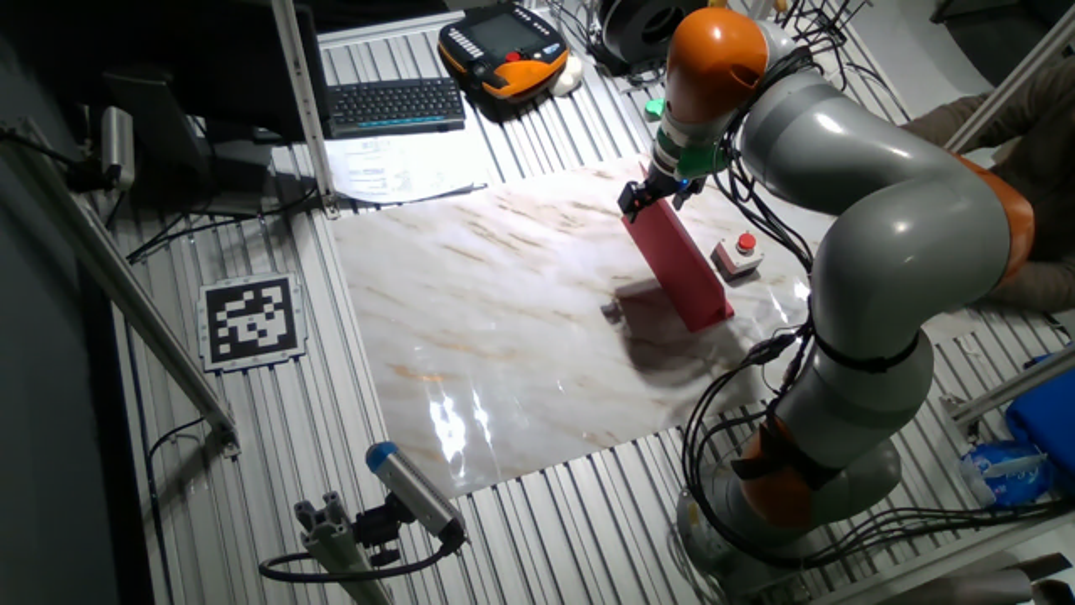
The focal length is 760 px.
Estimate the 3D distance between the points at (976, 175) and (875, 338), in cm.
18.8
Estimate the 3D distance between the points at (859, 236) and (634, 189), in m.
0.550
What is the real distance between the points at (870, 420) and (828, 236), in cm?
24.0
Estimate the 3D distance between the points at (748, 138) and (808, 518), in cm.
47.7
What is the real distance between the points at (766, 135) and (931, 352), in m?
0.297
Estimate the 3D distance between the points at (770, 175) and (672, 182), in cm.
33.6
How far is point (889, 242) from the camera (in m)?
0.703
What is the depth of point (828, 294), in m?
0.755
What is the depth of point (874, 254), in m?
0.707
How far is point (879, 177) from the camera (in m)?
0.811
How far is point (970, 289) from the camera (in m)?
0.721
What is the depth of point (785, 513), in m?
0.959
